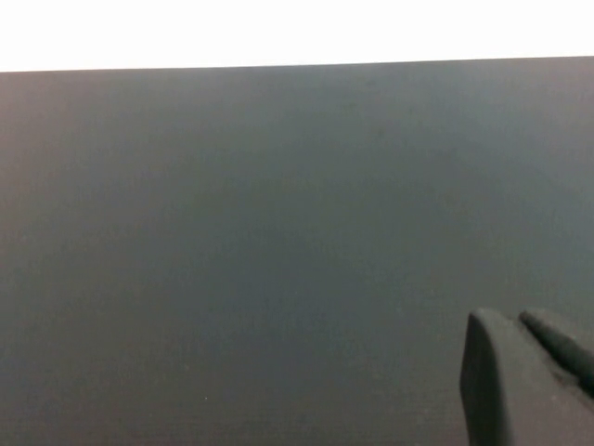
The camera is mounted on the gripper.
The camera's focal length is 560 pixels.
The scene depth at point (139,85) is 21.2in.
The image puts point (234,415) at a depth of 10.2in.
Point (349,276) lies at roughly 12.4in from the camera.
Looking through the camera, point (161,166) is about 16.7in away.
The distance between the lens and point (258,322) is 11.7in.
